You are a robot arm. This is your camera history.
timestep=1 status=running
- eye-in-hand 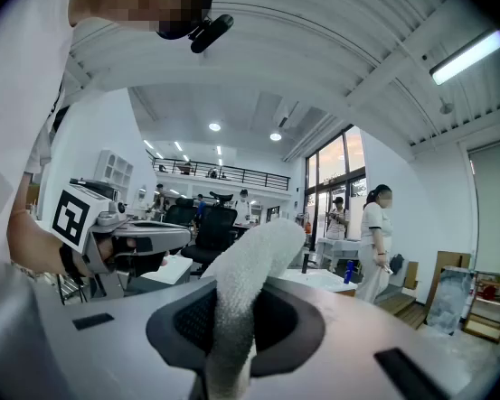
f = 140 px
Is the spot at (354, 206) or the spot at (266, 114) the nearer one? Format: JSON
{"result": "spot at (354, 206)"}
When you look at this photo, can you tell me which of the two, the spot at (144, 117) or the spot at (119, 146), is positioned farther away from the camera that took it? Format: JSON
{"result": "spot at (144, 117)"}
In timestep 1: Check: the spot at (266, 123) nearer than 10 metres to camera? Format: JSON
{"result": true}
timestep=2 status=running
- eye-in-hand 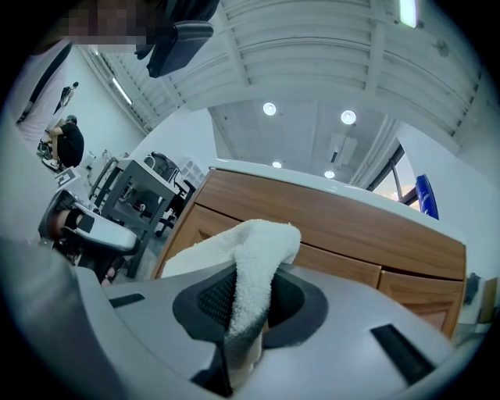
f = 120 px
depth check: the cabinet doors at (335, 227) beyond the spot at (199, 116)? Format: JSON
{"result": false}
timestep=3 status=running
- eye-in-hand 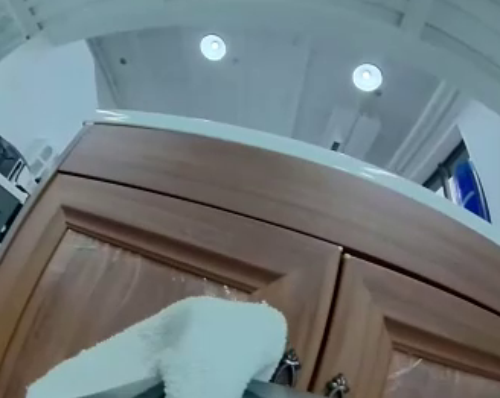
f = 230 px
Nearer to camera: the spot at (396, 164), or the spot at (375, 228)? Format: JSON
{"result": "spot at (375, 228)"}
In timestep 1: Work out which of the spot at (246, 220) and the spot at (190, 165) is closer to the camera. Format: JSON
{"result": "spot at (246, 220)"}
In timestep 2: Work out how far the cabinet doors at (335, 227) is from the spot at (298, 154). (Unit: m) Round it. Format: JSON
{"result_m": 7.2}
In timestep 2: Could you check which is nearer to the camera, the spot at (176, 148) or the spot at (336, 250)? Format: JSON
{"result": "spot at (336, 250)"}
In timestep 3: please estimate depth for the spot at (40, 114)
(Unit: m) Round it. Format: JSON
{"result_m": 2.6}
